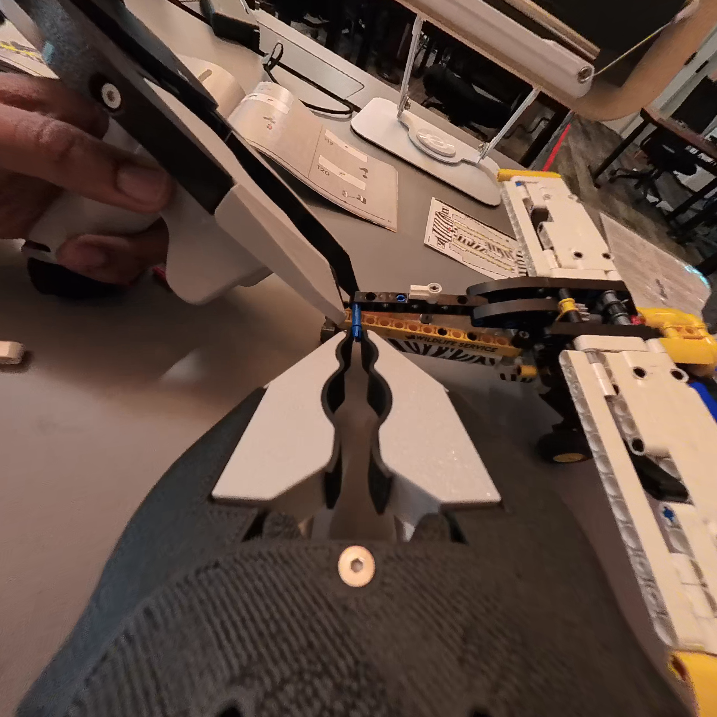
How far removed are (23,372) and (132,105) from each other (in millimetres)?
129

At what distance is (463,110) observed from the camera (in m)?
1.662

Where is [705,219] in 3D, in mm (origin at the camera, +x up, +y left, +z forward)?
(1524, -3800, 3297)

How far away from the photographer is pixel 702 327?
0.168m

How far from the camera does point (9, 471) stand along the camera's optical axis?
0.392 ft

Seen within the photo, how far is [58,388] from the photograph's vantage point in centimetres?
13.9

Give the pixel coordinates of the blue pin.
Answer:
[356, 324]

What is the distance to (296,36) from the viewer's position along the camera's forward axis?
0.496 m

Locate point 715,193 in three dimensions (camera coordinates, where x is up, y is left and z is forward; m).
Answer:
(2.031, -4.391, 3.698)

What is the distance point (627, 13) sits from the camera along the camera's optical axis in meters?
0.259

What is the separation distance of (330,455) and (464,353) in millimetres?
119

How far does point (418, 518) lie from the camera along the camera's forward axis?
0.070 m

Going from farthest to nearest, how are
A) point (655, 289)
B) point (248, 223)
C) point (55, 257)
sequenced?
point (655, 289), point (55, 257), point (248, 223)

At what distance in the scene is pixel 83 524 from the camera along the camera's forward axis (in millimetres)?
119

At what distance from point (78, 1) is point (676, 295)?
0.672 metres

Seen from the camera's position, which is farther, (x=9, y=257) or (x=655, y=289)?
(x=655, y=289)

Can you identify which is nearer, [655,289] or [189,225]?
[189,225]

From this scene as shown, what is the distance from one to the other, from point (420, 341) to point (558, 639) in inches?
5.18
